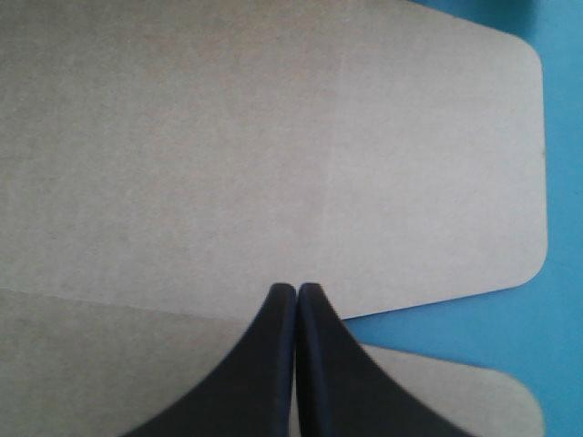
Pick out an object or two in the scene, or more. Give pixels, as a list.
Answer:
- flat board (228, 137)

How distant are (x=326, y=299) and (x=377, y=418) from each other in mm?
44

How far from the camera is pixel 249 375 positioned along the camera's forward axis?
0.076m

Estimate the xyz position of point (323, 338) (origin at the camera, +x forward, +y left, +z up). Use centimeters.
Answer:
(8.9, -0.7, -2.8)

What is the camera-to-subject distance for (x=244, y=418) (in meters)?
0.063

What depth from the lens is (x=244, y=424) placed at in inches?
2.40

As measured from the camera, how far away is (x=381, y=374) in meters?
0.078

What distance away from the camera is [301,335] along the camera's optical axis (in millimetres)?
96

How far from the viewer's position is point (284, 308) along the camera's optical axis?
0.101m

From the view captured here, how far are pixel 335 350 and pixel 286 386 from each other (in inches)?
0.56

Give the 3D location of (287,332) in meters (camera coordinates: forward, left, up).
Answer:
(0.092, 0.001, -0.028)

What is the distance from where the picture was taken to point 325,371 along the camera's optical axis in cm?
7.8

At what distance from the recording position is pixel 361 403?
68 mm
